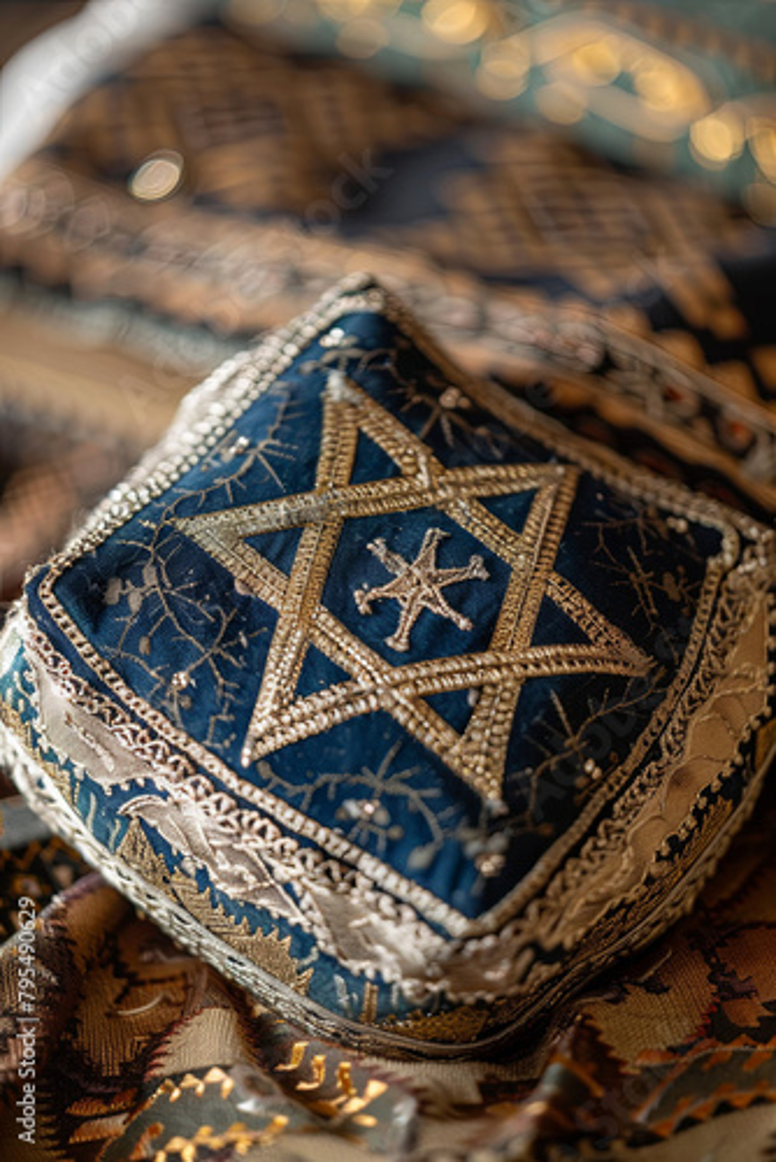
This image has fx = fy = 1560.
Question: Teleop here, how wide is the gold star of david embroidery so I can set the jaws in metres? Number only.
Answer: 0.090

